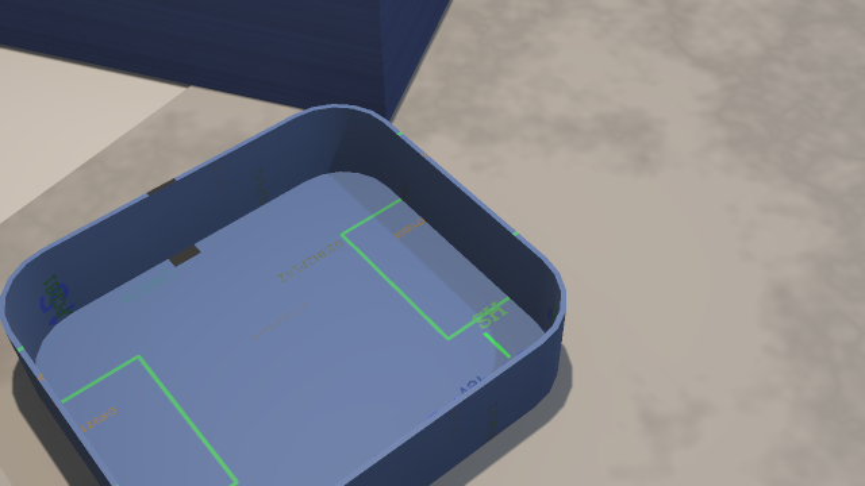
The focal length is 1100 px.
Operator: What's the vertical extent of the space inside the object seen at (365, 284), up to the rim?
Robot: 1.3 inches
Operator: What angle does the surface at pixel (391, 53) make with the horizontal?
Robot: 90°
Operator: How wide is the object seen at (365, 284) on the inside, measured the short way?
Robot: 5.0 inches
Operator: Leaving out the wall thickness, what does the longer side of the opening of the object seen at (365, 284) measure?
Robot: 5.6 inches
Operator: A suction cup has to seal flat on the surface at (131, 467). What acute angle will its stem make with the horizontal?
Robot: 90°
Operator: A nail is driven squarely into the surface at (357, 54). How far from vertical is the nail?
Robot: 90°
